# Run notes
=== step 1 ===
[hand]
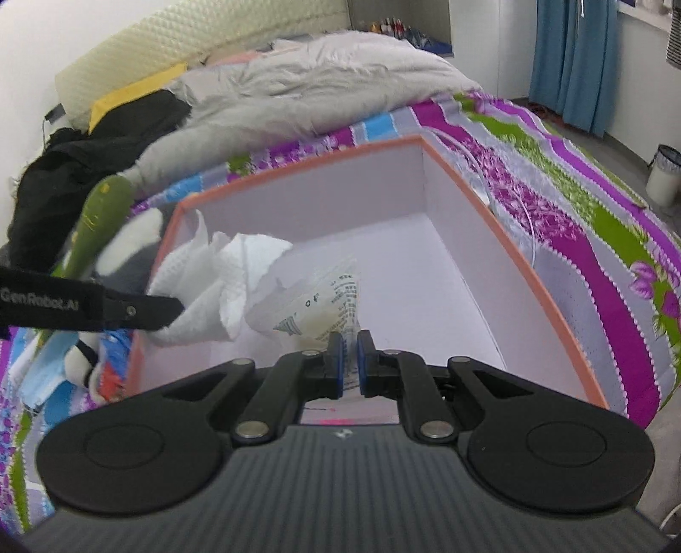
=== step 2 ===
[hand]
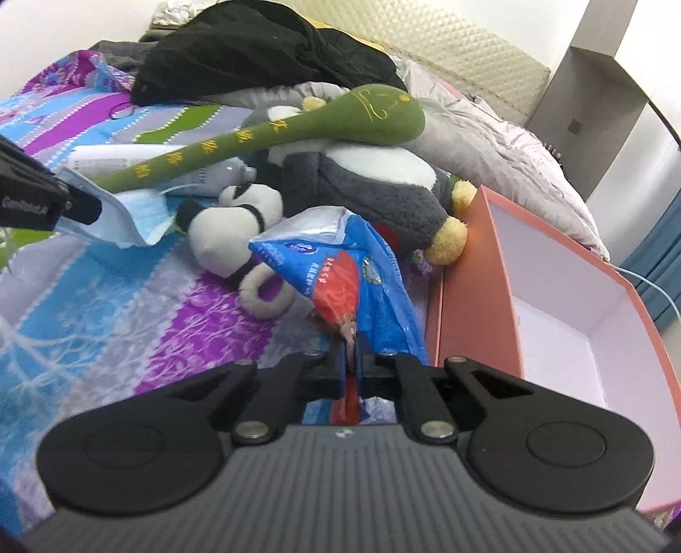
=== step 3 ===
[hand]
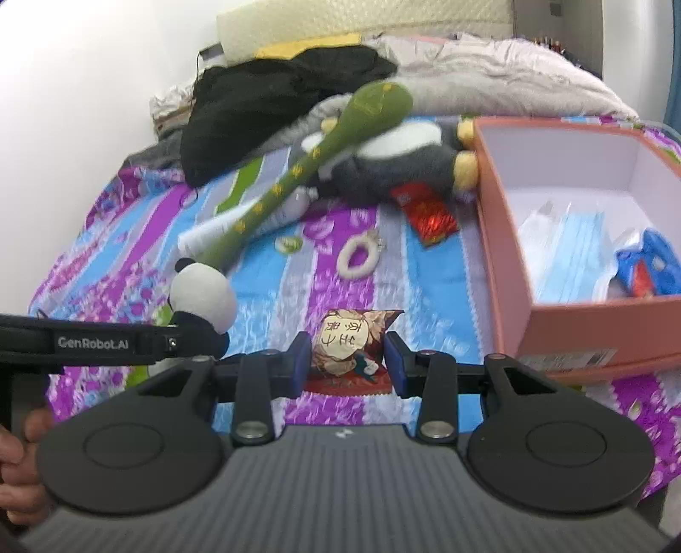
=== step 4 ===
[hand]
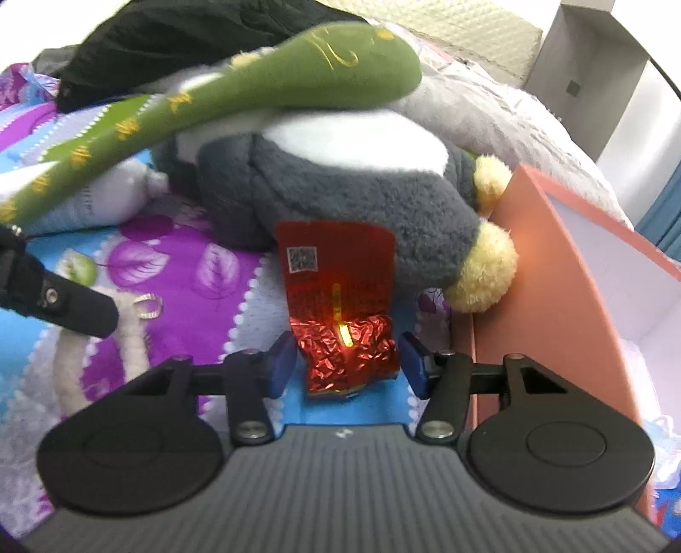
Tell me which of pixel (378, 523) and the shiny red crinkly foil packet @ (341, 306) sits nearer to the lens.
Pixel (378, 523)
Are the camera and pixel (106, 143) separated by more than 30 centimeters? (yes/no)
No
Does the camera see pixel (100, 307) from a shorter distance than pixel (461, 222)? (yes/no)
Yes
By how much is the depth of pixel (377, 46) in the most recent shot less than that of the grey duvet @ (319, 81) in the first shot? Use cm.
52.6 centimeters
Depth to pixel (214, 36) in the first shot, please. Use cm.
129.0 centimeters
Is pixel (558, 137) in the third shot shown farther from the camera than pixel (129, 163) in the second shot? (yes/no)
Yes
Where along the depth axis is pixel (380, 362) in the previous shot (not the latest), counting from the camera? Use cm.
13.7 centimeters
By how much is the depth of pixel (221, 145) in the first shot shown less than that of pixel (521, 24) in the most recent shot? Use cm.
60.8 centimeters
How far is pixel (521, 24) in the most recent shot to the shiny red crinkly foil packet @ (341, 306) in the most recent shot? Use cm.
192.3 centimeters
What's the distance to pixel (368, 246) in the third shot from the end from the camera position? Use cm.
16.8 centimeters
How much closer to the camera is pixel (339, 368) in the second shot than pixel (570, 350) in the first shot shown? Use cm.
5.2 centimeters
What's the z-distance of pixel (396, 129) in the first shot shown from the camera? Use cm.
57.8 centimeters
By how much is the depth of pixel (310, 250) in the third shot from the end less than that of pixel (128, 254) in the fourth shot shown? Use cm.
2.6 centimeters
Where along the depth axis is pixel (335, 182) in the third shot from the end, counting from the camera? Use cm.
31.1 centimeters
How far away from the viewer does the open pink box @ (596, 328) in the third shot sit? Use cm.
16.1 centimeters
